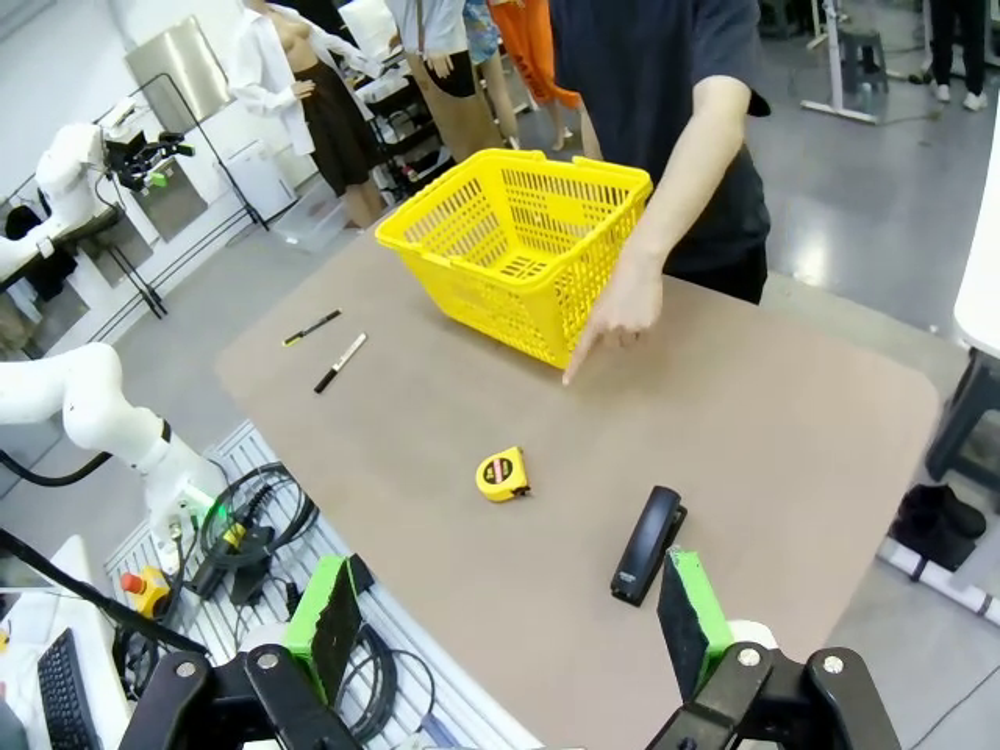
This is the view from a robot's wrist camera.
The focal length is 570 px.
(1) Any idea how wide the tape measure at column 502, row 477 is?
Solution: 60 mm
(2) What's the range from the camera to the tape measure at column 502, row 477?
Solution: 660 mm
